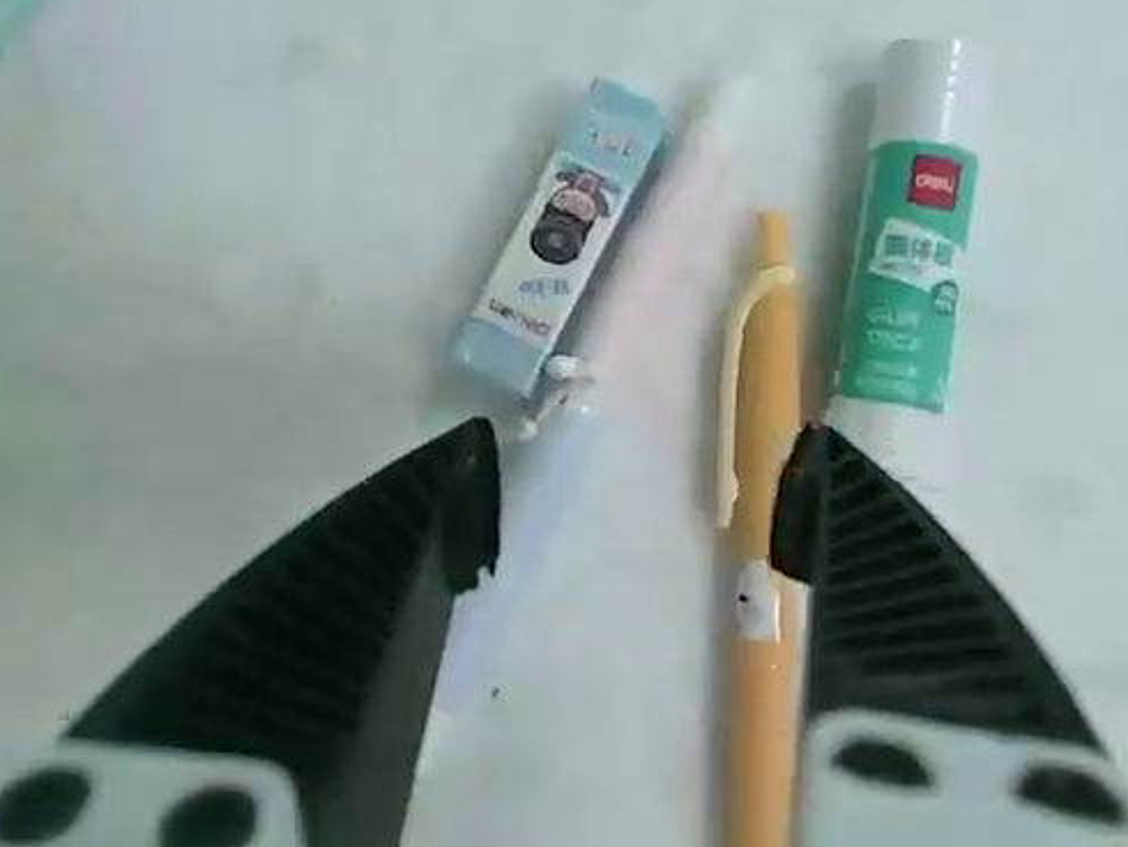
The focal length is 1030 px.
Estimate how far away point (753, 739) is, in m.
0.182
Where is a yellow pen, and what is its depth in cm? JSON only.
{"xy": [760, 360], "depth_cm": 19.1}
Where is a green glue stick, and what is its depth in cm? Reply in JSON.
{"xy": [903, 298], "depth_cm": 18.4}
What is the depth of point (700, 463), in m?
0.196
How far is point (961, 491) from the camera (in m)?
0.194
